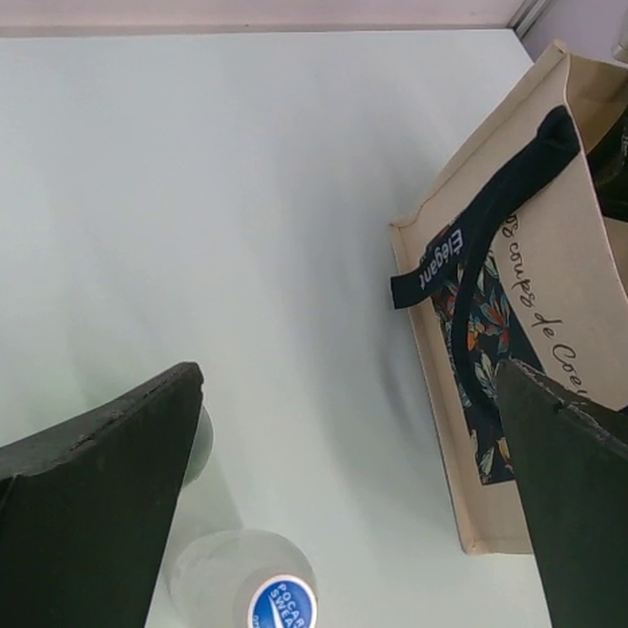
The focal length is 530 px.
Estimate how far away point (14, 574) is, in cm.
6.9
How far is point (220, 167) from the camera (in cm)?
52.4
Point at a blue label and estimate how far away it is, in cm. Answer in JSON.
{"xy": [285, 604], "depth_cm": 21.1}
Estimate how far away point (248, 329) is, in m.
0.469
